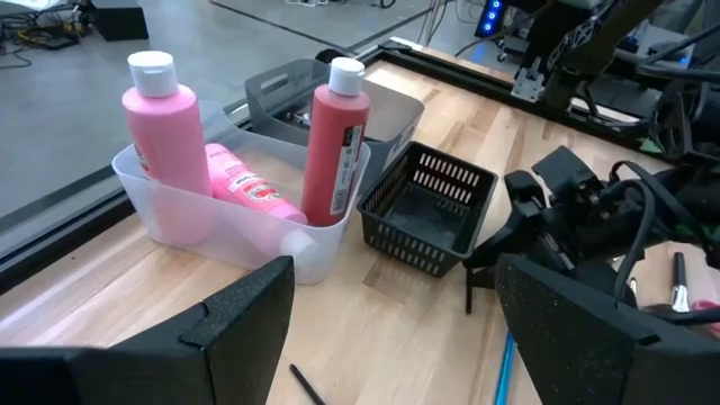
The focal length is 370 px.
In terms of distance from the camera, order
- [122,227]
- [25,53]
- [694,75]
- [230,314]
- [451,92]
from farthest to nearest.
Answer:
[25,53] > [451,92] > [122,227] > [694,75] > [230,314]

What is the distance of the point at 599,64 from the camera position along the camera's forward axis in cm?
61.2

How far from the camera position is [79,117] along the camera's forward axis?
1.971 meters

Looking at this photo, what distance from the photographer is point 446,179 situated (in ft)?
1.460

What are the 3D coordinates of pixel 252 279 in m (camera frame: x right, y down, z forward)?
(-0.027, 0.018, 0.087)

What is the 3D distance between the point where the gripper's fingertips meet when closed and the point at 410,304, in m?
0.234

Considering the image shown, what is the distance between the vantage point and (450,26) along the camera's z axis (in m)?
4.150

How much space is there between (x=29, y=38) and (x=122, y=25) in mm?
547

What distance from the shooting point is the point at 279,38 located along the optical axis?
3.192 m

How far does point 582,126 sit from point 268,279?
759 millimetres

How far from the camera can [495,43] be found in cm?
375.9

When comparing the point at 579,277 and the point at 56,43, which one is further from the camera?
the point at 56,43

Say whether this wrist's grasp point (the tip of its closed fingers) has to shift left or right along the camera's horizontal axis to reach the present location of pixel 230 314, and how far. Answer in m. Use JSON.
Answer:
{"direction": "left", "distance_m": 0.036}

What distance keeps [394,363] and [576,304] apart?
9.36 inches

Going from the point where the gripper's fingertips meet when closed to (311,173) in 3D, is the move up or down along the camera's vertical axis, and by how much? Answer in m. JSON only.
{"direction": "up", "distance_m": 0.049}

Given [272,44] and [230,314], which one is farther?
[272,44]

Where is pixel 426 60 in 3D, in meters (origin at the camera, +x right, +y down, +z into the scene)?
(0.141, -0.320, 0.800)

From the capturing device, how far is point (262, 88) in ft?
1.485

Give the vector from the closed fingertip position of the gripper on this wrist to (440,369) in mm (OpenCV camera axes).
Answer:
(51, 111, 178)

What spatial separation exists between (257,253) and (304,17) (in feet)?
12.923

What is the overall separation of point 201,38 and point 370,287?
3.251 m

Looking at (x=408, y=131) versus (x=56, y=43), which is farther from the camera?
(x=56, y=43)

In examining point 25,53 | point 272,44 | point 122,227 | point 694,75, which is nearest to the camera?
point 694,75

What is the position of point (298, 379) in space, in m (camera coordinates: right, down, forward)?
(-0.047, 0.127, 0.265)

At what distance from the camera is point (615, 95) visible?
105.6 centimetres

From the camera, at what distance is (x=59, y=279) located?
0.293m

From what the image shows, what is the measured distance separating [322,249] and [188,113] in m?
0.144
